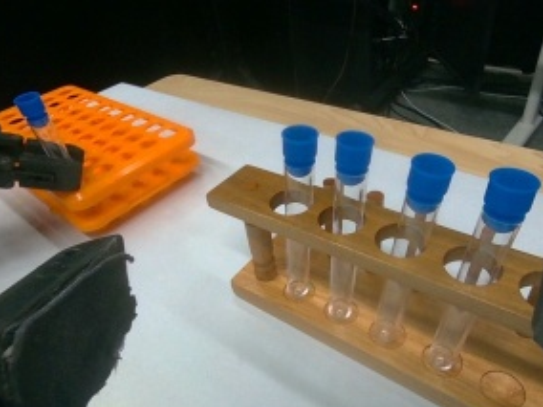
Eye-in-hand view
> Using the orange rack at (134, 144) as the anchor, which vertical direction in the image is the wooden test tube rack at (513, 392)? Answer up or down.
Down
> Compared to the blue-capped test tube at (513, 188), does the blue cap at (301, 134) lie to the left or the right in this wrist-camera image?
Left
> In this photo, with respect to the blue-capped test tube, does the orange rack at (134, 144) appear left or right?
Left
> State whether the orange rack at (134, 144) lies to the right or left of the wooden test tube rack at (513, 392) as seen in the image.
Left
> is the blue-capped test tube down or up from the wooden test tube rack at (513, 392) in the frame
Up
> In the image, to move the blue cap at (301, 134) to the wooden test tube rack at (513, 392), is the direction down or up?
Down
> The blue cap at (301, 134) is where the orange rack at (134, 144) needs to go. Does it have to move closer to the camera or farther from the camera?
Closer
